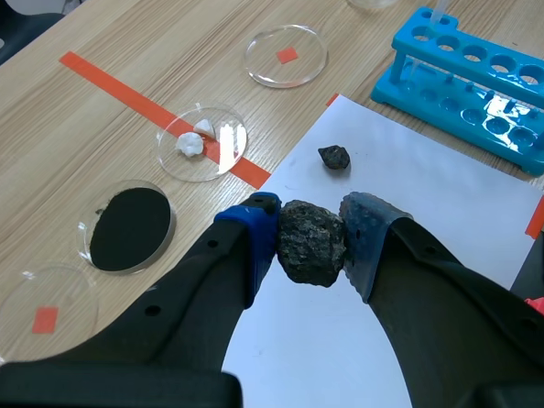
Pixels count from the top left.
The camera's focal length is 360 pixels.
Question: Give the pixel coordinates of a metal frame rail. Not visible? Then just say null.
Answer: null

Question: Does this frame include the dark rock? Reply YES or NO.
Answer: YES.

